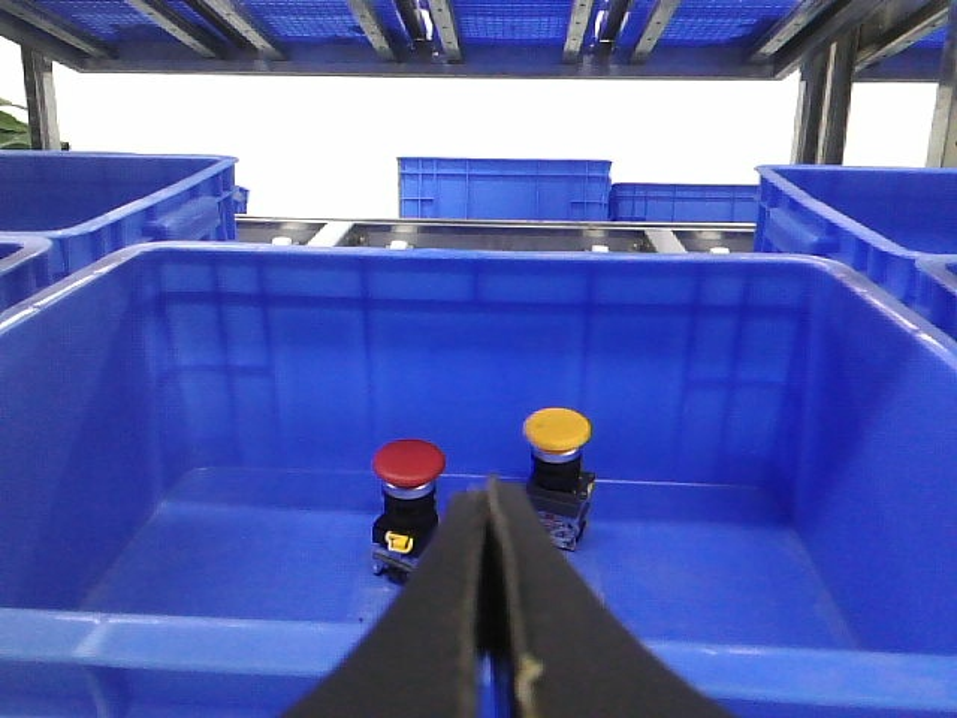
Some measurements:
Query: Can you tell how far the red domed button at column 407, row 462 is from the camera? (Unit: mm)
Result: around 394 mm
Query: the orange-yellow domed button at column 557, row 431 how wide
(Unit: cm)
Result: around 3.8 cm
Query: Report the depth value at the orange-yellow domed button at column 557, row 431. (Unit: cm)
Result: around 41.6 cm
